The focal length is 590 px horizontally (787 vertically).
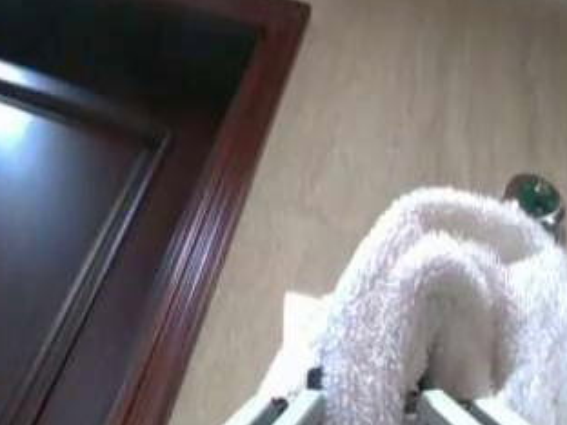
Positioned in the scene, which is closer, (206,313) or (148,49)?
(206,313)

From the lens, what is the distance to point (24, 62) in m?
1.119

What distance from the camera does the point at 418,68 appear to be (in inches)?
39.58

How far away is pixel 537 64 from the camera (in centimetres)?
103.3

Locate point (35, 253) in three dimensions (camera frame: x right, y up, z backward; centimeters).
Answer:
(-36.0, -4.4, -89.8)

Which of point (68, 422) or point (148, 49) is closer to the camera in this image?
point (68, 422)

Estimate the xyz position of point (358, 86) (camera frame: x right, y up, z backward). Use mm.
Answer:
(126, 157, -968)

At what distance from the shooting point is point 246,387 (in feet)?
2.195

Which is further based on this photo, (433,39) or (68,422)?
(433,39)

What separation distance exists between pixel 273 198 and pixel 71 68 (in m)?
0.504

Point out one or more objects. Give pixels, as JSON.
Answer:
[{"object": "white towel", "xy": [455, 311]}]

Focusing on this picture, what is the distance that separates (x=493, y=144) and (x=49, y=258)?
2.241 feet

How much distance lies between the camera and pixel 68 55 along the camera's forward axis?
112.0 centimetres

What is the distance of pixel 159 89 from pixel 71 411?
485mm

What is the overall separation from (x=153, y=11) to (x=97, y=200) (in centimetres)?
27.3

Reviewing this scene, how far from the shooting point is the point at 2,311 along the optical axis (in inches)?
33.17

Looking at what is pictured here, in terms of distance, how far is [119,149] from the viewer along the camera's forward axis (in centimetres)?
102.0

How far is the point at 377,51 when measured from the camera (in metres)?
1.019
